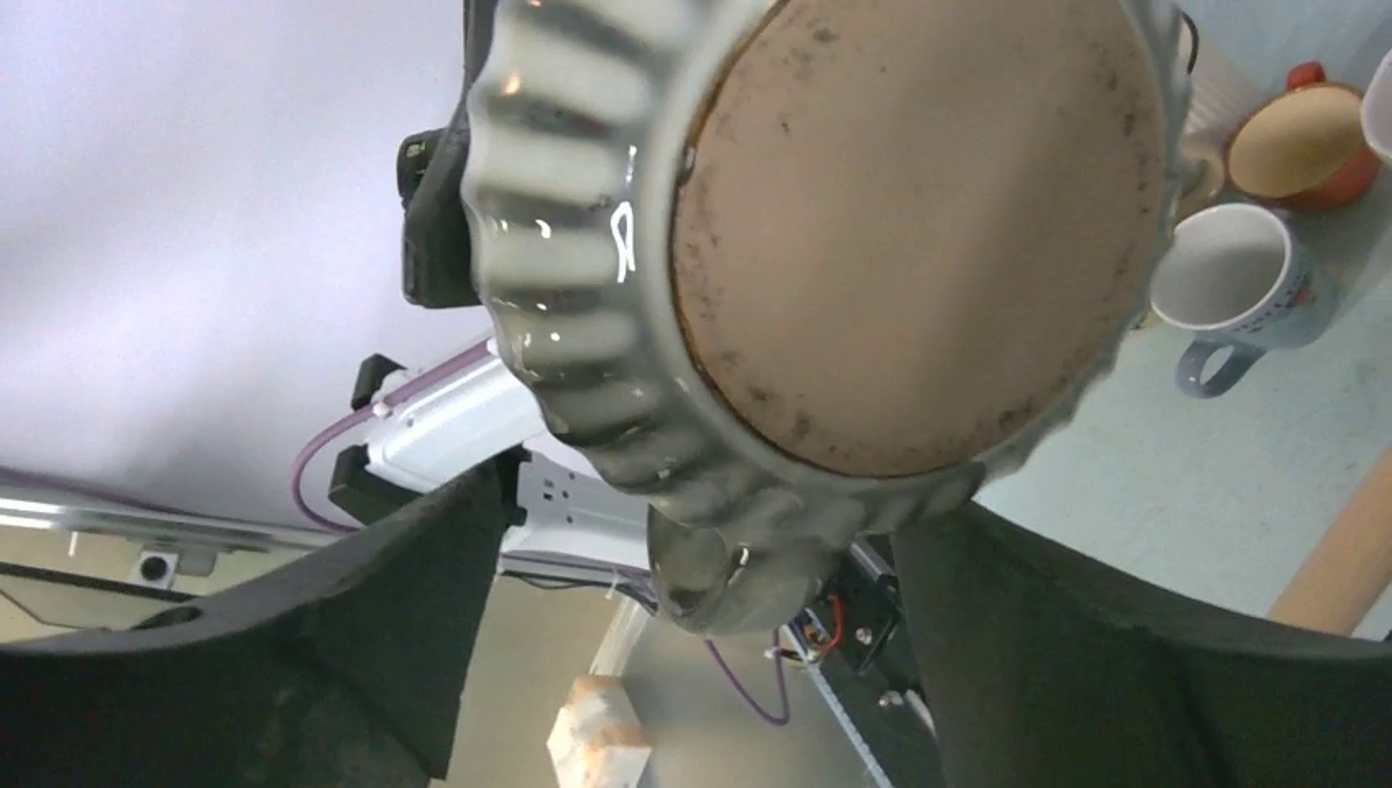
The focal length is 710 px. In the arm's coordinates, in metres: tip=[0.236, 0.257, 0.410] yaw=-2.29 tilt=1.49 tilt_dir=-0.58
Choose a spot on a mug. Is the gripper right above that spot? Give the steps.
Mug: at (1240, 286)
Where the gripper would land: right of the image
Error right in the image ≈ 0.018 m (as if seen from straight overhead; perspective puts the point's pixel left of the landing spot)
Error up in the image ≈ 0.175 m
Image right, in the arm's axes = (cos(yaw), sin(yaw)) = (cos(-2.29), sin(-2.29)) = (-0.659, -0.752)
Image up, in the arm's axes = (-sin(yaw), cos(yaw)) = (0.752, -0.659)
Move = error right · image right + error up · image up = 0.018 · (-0.659, -0.752) + 0.175 · (0.752, -0.659) = (0.120, -0.129) m
New position = tip + move = (0.236, 0.257) + (0.120, -0.129) = (0.356, 0.128) m
Distance to move = √(0.120² + (-0.129)²) = 0.176 m
Lined up (within 0.02 m)? 0.176 ≥ 0.02, so no
